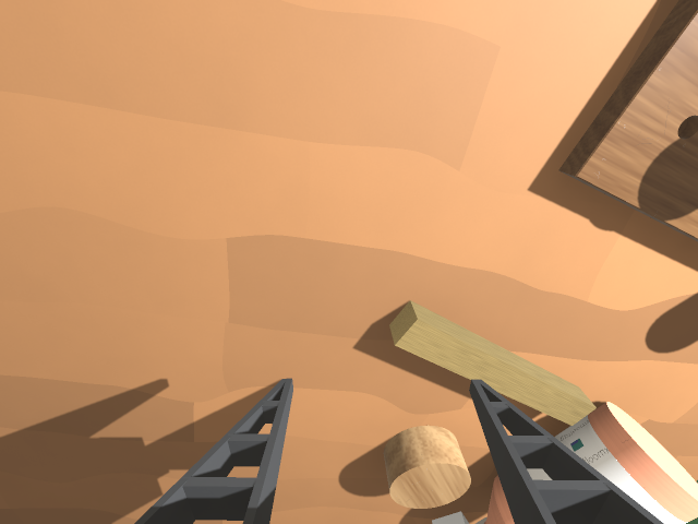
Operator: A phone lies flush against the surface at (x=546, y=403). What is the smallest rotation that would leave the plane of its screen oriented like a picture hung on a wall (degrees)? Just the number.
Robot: 90
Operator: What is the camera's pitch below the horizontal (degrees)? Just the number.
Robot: 61
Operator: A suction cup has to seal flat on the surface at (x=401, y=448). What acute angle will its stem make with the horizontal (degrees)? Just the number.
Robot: 0
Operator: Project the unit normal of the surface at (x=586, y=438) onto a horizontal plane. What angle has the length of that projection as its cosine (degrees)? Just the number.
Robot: 18
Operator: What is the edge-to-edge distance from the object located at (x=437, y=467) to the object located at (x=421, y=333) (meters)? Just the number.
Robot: 0.056
